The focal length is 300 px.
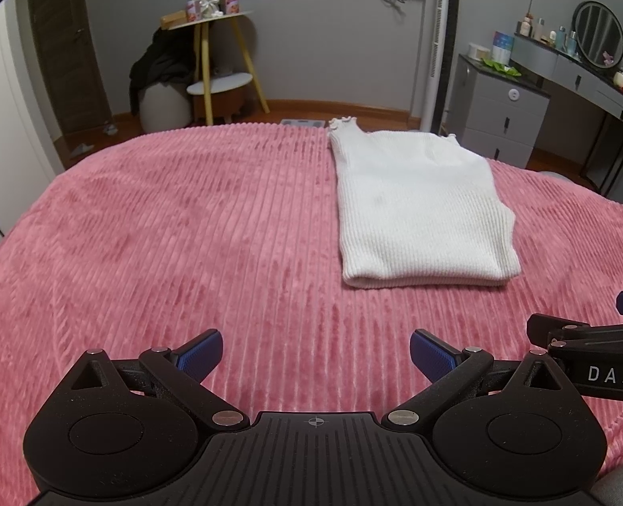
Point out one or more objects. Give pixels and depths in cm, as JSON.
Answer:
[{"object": "yellow-legged side table", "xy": [206, 69], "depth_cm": 123.8}, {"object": "pink corduroy bedspread", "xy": [175, 236], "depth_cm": 34.9}]

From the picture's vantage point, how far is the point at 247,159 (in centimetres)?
44.1

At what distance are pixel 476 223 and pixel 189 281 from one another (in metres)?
0.317

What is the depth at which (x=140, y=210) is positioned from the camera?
0.379 metres

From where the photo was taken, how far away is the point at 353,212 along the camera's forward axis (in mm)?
305

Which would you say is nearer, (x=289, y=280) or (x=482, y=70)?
(x=289, y=280)

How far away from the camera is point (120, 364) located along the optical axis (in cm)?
8.4

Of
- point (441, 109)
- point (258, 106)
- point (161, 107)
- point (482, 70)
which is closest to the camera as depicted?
point (482, 70)

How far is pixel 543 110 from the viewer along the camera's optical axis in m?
0.934

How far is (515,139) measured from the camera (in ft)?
3.603

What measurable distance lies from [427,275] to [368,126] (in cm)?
153.1

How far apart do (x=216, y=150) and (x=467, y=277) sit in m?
0.417

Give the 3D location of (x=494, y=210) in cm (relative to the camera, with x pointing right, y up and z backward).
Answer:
(19.9, 4.7, -27.8)

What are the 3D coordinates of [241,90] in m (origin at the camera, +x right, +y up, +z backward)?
(-0.422, 0.980, -1.560)

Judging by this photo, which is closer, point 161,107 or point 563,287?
point 563,287

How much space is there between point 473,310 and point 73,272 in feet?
1.626

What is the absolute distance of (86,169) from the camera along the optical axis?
0.472 meters

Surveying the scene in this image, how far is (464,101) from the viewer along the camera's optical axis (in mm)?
1133
